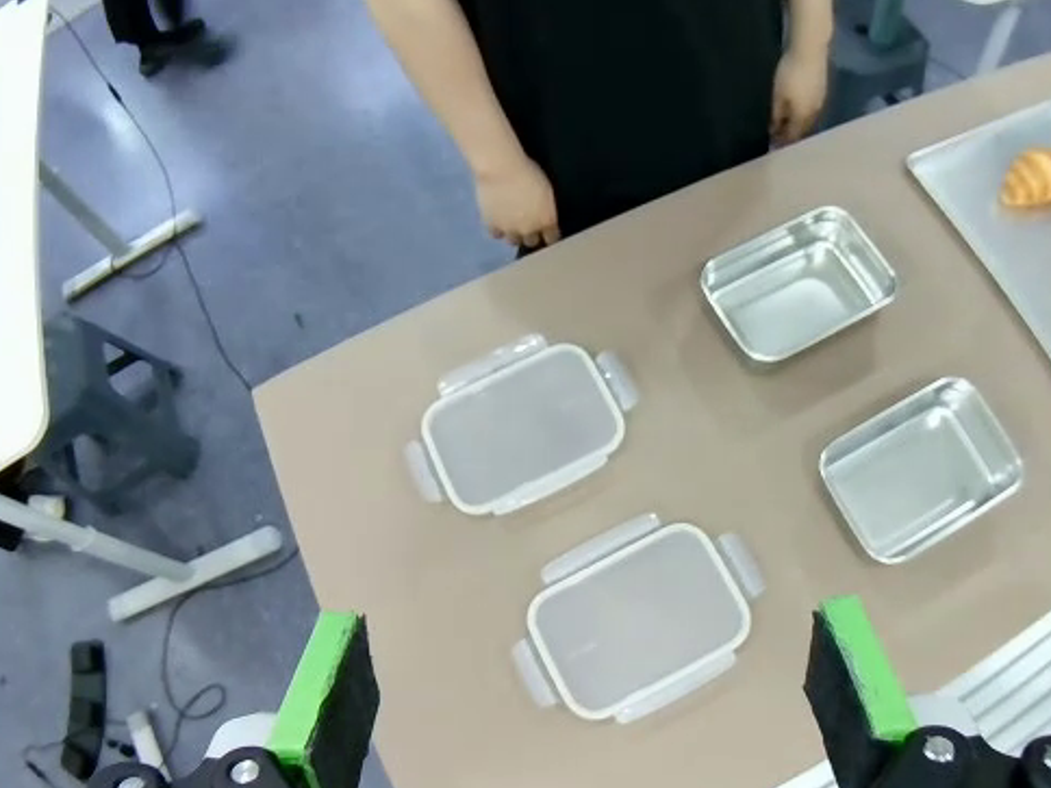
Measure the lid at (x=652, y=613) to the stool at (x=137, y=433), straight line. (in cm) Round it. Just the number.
137
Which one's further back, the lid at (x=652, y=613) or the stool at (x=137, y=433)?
stool
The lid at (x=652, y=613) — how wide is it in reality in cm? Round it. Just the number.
19
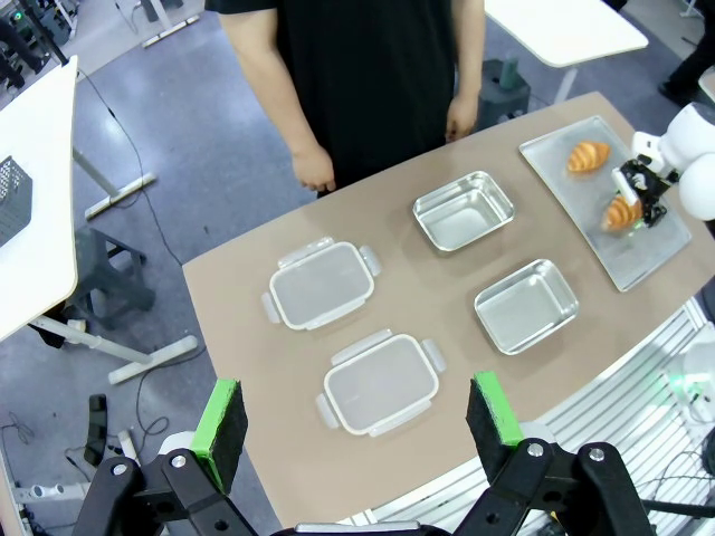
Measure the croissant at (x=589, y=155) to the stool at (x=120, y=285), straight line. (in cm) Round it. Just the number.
175
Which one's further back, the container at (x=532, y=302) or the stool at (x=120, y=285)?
stool
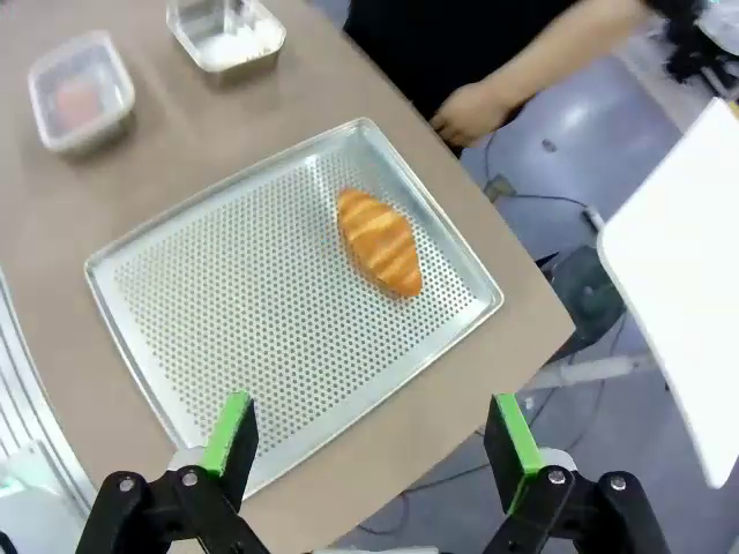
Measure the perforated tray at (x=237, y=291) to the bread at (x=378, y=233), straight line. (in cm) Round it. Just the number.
16
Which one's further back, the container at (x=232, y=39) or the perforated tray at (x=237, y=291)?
container
